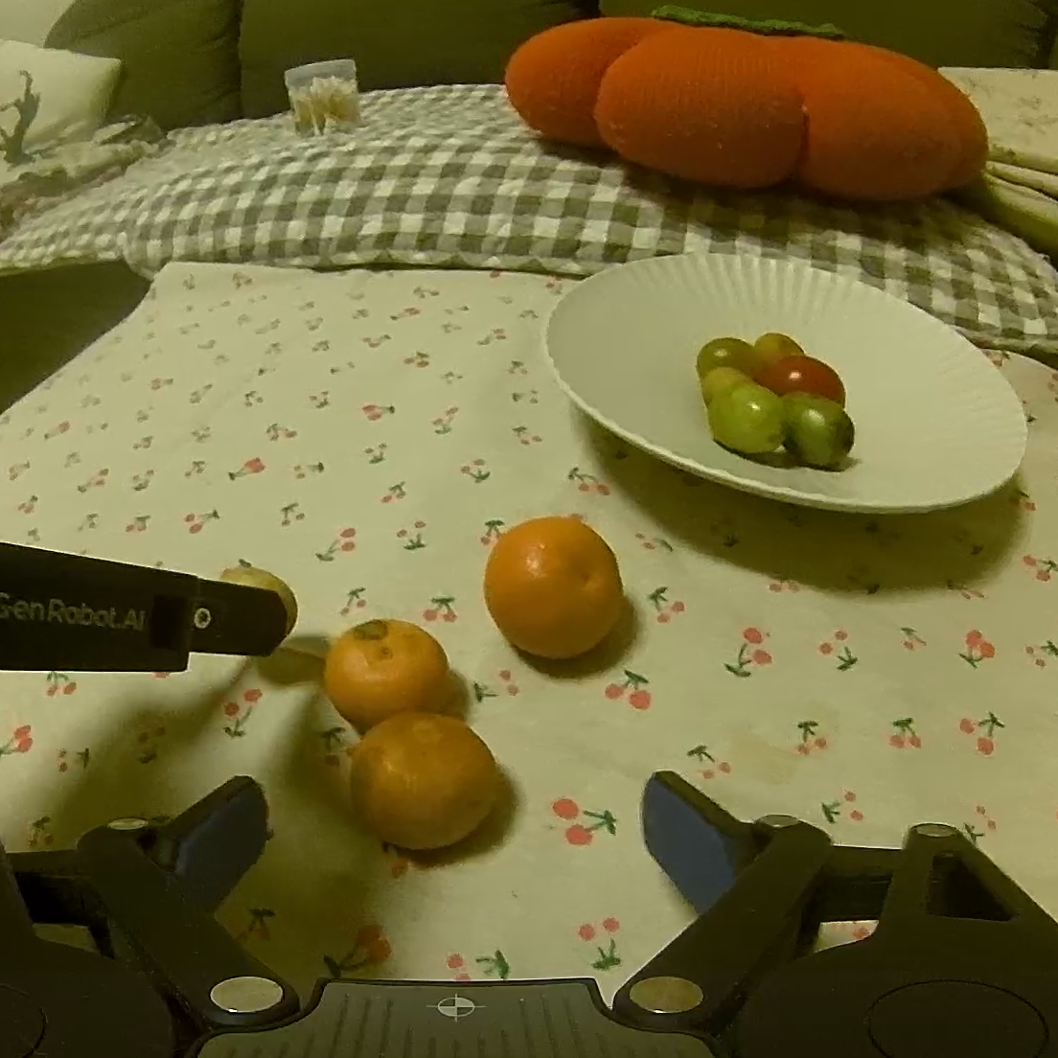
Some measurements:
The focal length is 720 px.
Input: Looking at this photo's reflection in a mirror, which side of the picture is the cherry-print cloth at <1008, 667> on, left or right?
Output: left
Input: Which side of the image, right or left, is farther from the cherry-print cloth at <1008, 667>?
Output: left
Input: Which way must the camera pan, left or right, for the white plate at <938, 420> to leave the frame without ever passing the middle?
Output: left
